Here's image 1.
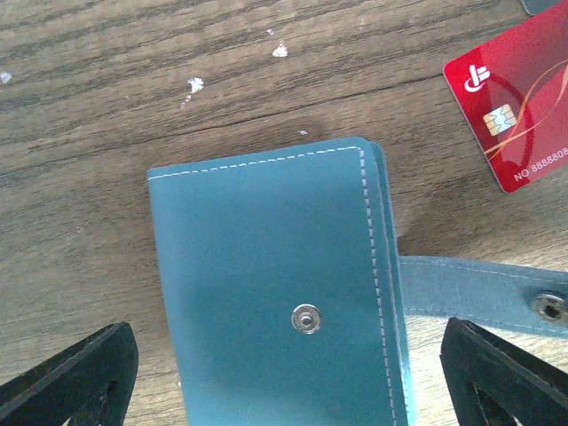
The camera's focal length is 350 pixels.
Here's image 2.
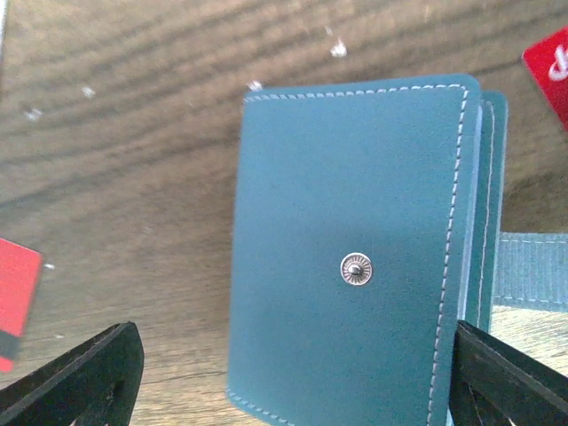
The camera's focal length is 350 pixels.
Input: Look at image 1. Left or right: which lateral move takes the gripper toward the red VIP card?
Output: Right
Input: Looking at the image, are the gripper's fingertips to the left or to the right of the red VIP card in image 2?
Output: Right
